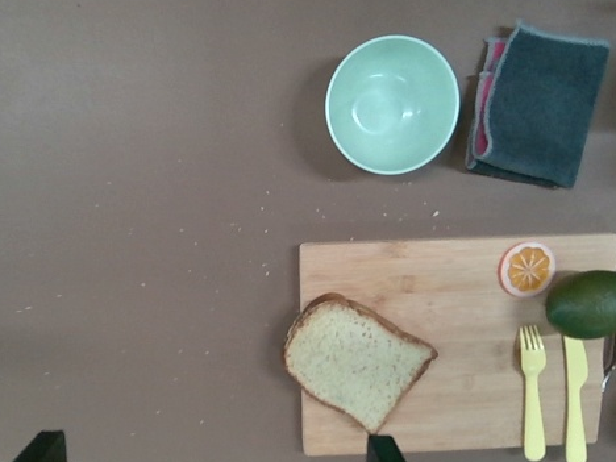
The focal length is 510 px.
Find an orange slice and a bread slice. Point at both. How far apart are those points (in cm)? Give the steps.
Orange slice: at (528, 265), depth ≈ 51.8 cm
Bread slice: at (352, 358), depth ≈ 52.6 cm
Gap in the image plane ≈ 20.4 cm
Depth gap = 52.6 - 51.8 = 0.8 cm
Distance = √(gap in the image plane² + depth gap²) = √(20.4² + 0.8²) = 20.4 cm
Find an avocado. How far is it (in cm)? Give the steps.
Position in the image: (591, 304)
Edges: (594, 270), (594, 337)
Size in pixels = 337 - 270 = 67 px
Real size ≈ 6.4 cm
Distance from the camera = focal length · real size / size in pixels = 510 · 6.4 / 67 = 48.7 cm
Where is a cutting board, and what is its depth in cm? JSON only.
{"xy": [437, 288], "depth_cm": 52.8}
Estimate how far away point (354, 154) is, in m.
0.479
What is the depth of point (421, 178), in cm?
51.8
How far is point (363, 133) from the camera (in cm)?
49.6
